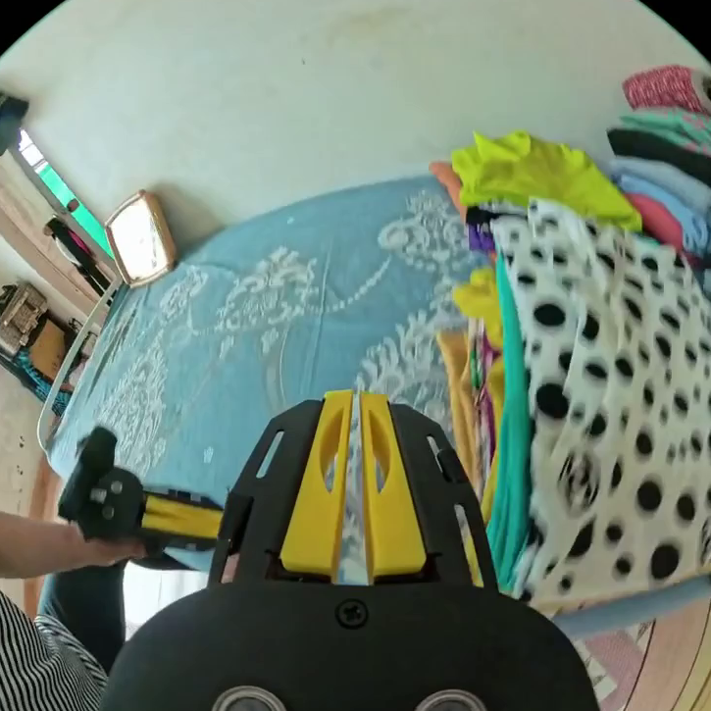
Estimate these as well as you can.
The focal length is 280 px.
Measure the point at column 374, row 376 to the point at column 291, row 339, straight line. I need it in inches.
6.9 in
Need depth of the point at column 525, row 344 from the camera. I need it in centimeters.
20.0 cm
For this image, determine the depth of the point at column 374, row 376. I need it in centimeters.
37.6 cm
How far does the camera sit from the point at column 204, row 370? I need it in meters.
0.509 m
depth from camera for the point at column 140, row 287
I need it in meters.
0.960 m
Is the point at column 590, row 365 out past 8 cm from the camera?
yes
